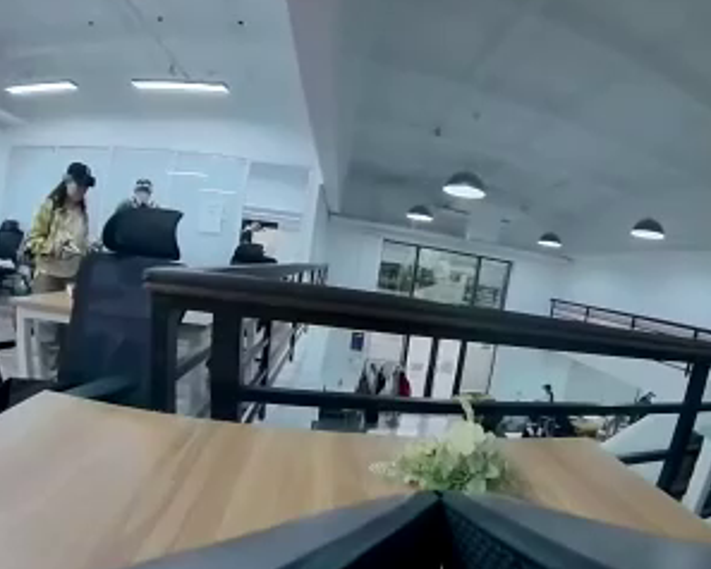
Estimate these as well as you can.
The spot at (x=491, y=118) is at a depth of 4.80 meters.
Looking at the spot at (x=568, y=20) and the spot at (x=597, y=137), the one further back is the spot at (x=597, y=137).
The depth of the spot at (x=254, y=151) is 5.34 meters.
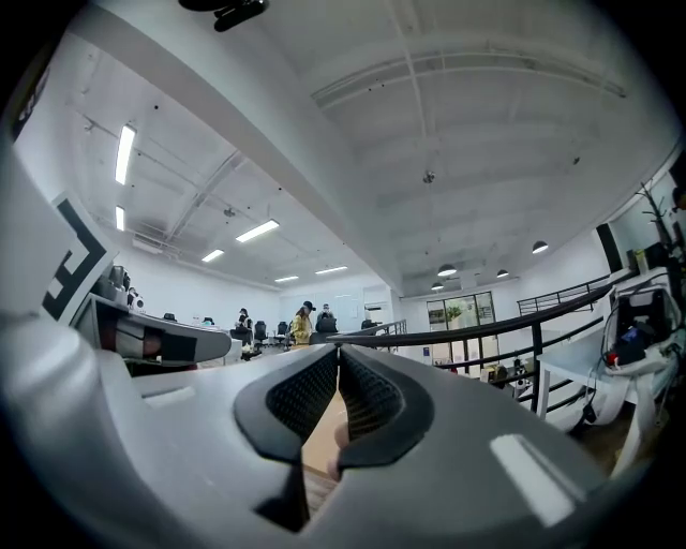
The spot at (x=344, y=181) is at a depth of 1.99 meters.
Looking at the spot at (x=307, y=221) and the spot at (x=387, y=299), the one further back is the spot at (x=387, y=299).
The depth of the spot at (x=431, y=305) is 6.50 meters.
